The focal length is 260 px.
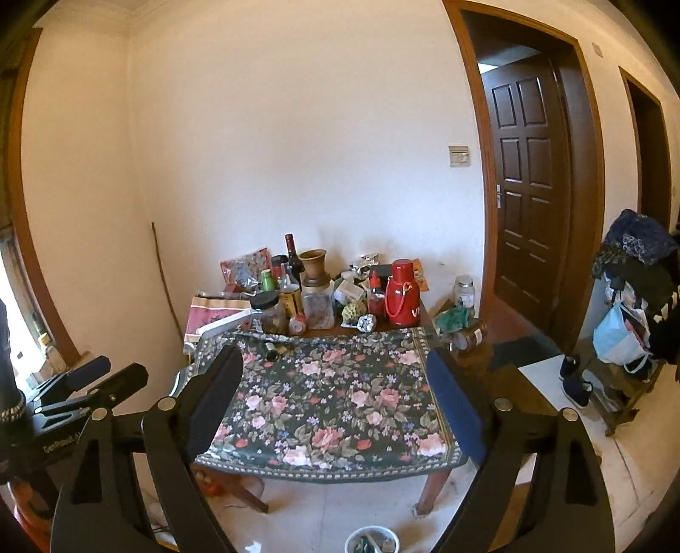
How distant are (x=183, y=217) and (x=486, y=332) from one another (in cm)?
141.6

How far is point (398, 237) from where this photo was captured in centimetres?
101.3

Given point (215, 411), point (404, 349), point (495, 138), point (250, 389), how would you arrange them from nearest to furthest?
point (215, 411) → point (250, 389) → point (404, 349) → point (495, 138)

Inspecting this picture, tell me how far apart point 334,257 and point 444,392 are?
0.986 metres

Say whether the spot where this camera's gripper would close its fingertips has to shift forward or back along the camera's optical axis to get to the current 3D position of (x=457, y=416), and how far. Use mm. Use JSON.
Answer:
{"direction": "back", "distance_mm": 50}

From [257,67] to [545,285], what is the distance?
2126 mm

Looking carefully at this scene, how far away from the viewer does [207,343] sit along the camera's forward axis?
30.12 inches

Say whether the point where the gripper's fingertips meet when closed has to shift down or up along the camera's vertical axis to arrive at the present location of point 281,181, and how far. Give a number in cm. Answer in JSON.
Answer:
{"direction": "up", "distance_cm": 42.5}

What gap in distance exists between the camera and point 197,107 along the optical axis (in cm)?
82.5

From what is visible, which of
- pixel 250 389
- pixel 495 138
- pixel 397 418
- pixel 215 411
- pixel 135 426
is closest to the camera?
pixel 135 426

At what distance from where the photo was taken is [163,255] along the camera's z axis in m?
1.118

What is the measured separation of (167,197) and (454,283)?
4.481 ft

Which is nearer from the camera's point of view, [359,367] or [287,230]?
[359,367]

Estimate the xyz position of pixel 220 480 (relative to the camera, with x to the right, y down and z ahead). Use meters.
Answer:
(-0.372, 0.665, 0.627)

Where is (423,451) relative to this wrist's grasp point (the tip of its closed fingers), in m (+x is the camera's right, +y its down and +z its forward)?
(0.167, 0.278, 0.258)

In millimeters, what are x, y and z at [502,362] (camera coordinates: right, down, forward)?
(1099, 522, 1370)

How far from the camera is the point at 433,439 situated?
0.405 meters

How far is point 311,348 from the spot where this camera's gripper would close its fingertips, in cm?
64.4

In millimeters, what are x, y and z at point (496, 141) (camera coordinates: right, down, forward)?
(1280, -1087, 1524)

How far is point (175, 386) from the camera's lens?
2.072 feet

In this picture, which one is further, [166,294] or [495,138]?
[495,138]

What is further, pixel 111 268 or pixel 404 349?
pixel 111 268

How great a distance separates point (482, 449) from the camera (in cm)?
5.9

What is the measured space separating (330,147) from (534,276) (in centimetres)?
170.1

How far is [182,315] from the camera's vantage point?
4.056 ft

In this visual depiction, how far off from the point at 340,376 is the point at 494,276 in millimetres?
859

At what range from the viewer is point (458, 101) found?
746 mm
